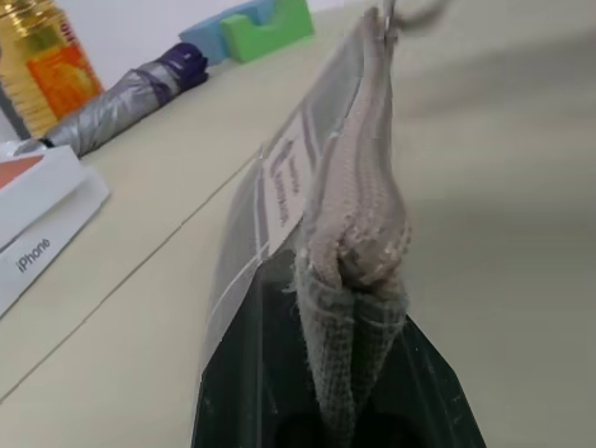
shallower of the surface at (x=48, y=178) and the surface at (x=198, y=62) ... The surface at (x=48, y=178).
the grey fabric located at (x=358, y=207) vs the surface at (x=69, y=47) closest ... The grey fabric located at (x=358, y=207).
the surface at (x=173, y=69) range from camera ... 21 in.
